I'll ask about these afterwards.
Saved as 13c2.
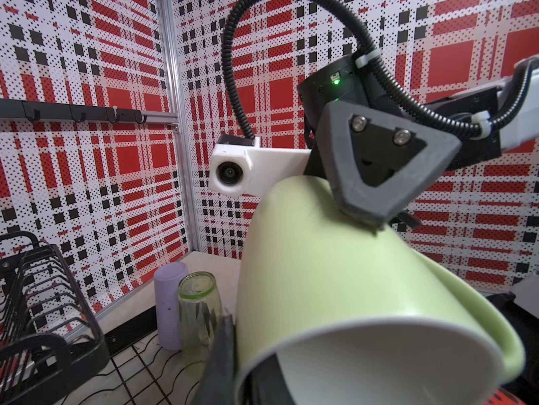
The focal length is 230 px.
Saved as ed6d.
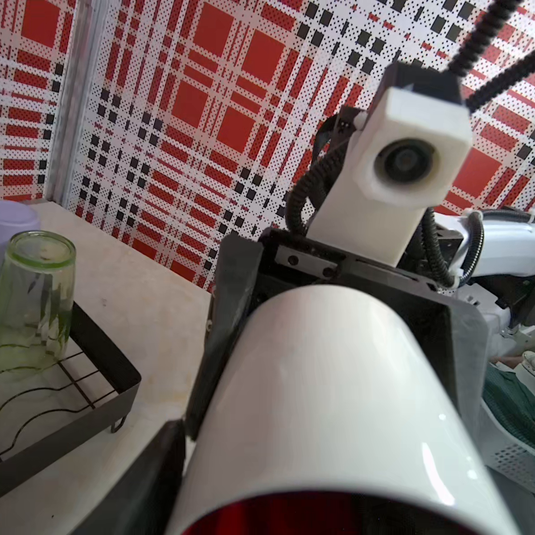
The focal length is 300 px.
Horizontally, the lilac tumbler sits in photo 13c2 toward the left.
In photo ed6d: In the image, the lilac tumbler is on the left.
